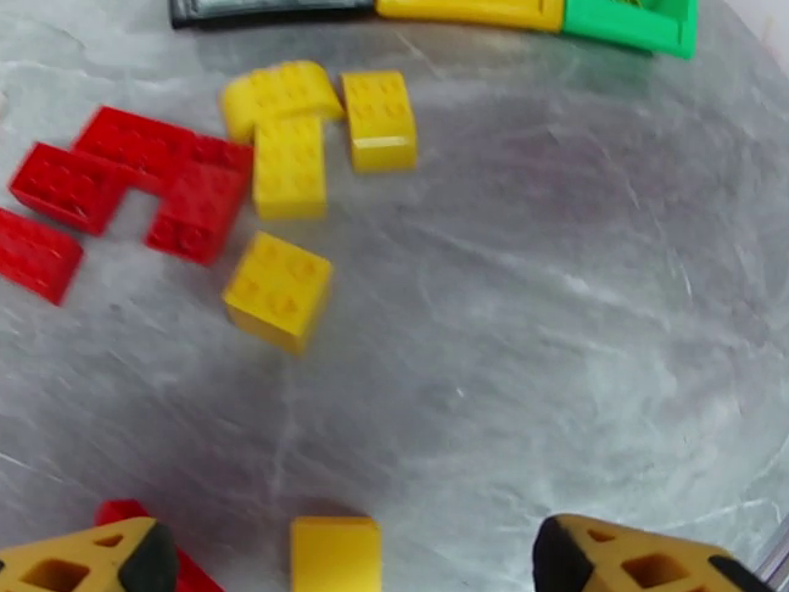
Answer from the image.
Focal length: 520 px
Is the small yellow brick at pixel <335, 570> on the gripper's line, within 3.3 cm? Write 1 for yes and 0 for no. 0
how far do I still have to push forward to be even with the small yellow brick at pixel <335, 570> about 1.7 in
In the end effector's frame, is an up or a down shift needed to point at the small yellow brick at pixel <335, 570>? down
